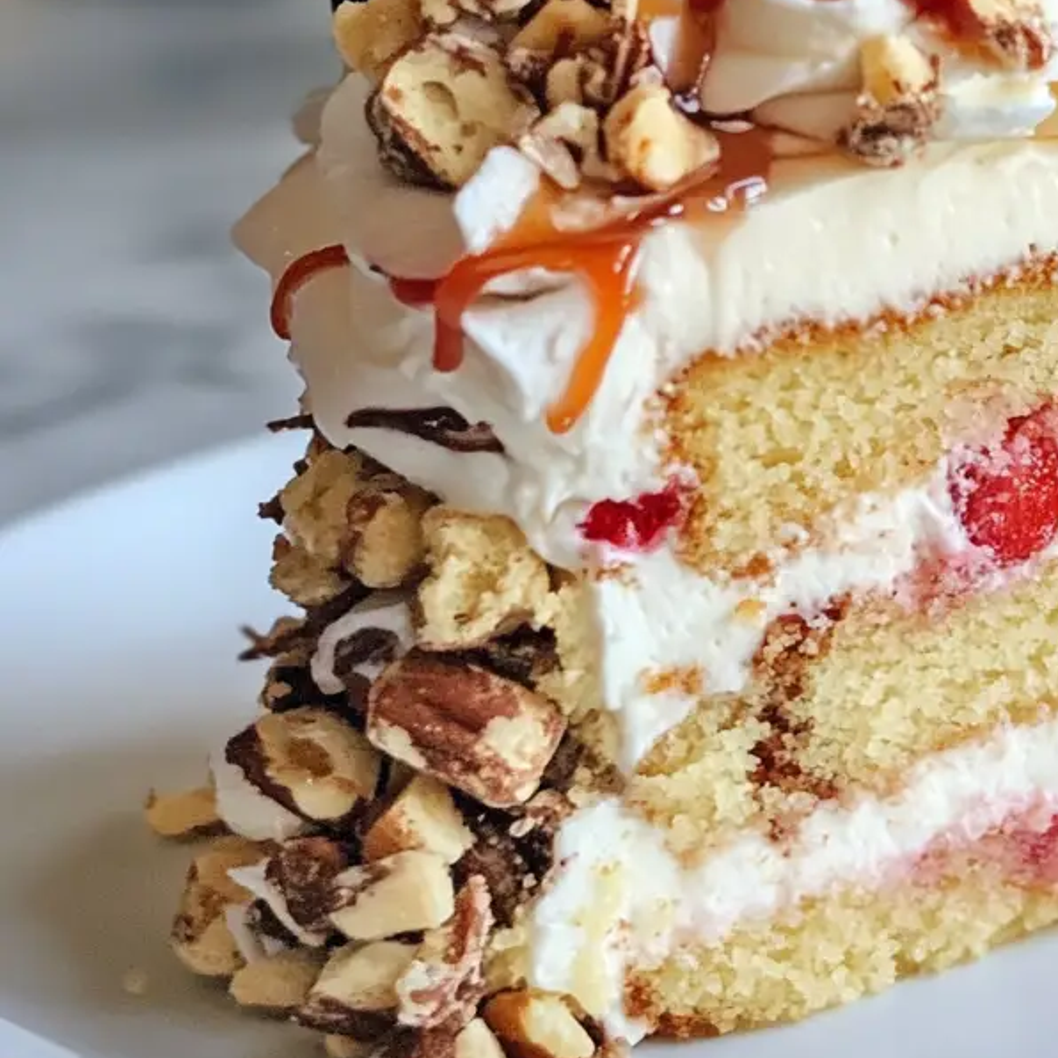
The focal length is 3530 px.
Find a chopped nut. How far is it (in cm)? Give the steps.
Position in the image: (464, 726)
Opposite edges: (371, 689), (547, 760)
Span in pixels = sqrt((547 - 371)^2 + (760 - 689)^2) = 190 px
Real span: about 1.6 cm
Depth = focal length * real span / span in pixels = 3530 * 1.6 / 190 = 29.7 cm
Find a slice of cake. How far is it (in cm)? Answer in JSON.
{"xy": [892, 345], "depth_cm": 30.9}
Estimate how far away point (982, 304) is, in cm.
31.3
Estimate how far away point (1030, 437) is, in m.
0.320
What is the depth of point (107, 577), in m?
0.375
